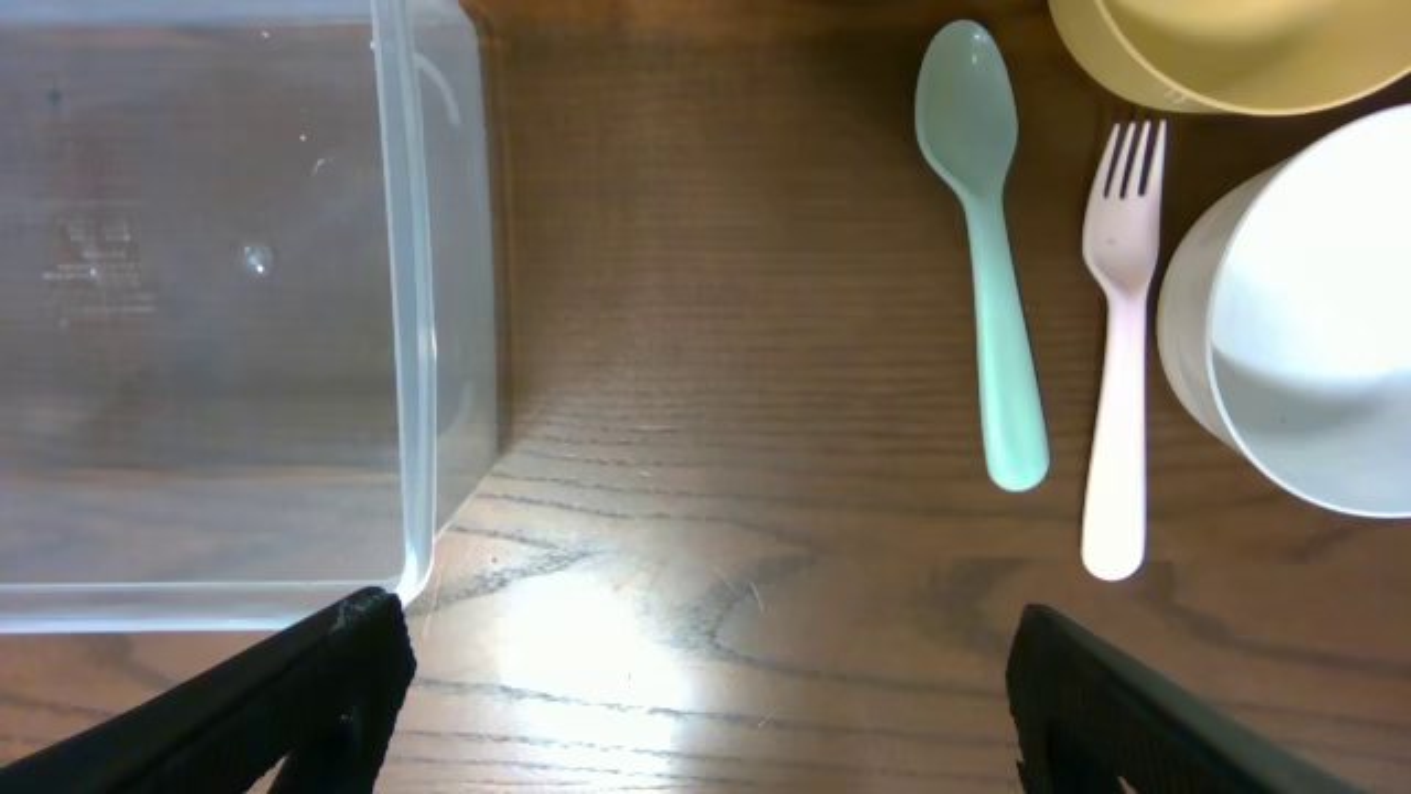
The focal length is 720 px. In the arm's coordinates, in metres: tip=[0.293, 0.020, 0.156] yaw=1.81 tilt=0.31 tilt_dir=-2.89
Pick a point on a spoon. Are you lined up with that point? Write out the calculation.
Spoon: at (966, 120)
Spot straight below the gripper: (704, 437)
Offset right in the image ≈ 0.086 m
Offset up in the image ≈ 0.110 m
Image right, in the arm's axes = (cos(yaw), sin(yaw)) = (cos(1.81), sin(1.81)) = (-0.237, 0.972)
Image up, in the arm's axes = (-sin(yaw), cos(yaw)) = (-0.972, -0.237)
Move = offset right * image right + offset up * image up = 0.086 * (-0.237, 0.972) + 0.110 * (-0.972, -0.237) = (-0.127, 0.058) m
Target = tip + move = (0.293, 0.020) + (-0.127, 0.058) = (0.166, 0.078) m
Length of the move = sqrt((-0.127)^2 + 0.058^2) = 0.140 m
Lined up (within 0.02 m)? 0.140 >= 0.02, so no
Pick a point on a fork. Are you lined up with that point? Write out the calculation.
Fork: at (1125, 199)
Spot straight below the gripper: (704, 437)
Offset right in the image ≈ 0.143 m
Offset up in the image ≈ 0.085 m
Image right, in the arm's axes = (cos(yaw), sin(yaw)) = (cos(1.81), sin(1.81)) = (-0.237, 0.972)
Image up, in the arm's axes = (-sin(yaw), cos(yaw)) = (-0.972, -0.237)
Move = offset right * image right + offset up * image up = 0.143 * (-0.237, 0.972) + 0.085 * (-0.972, -0.237) = (-0.117, 0.119) m
Target = tip + move = (0.293, 0.020) + (-0.117, 0.119) = (0.176, 0.139) m
Length of the move = sqrt((-0.117)^2 + 0.119^2) = 0.167 m
Lined up (within 0.02 m)? 0.167 >= 0.02, so no
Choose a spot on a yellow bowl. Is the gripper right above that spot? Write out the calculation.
Yellow bowl: at (1187, 56)
Spot straight below the gripper: (704, 437)
Offset right in the image ≈ 0.161 m
Offset up in the image ≈ 0.131 m
Image right, in the arm's axes = (cos(yaw), sin(yaw)) = (cos(1.81), sin(1.81)) = (-0.237, 0.972)
Image up, in the arm's axes = (-sin(yaw), cos(yaw)) = (-0.972, -0.237)
Move = offset right * image right + offset up * image up = 0.161 * (-0.237, 0.972) + 0.131 * (-0.972, -0.237) = (-0.165, 0.125) m
Target = tip + move = (0.293, 0.020) + (-0.165, 0.125) = (0.128, 0.145) m
Length of the move = sqrt((-0.165)^2 + 0.125^2) = 0.207 m
Lined up (within 0.02 m)? 0.207 >= 0.02, so no
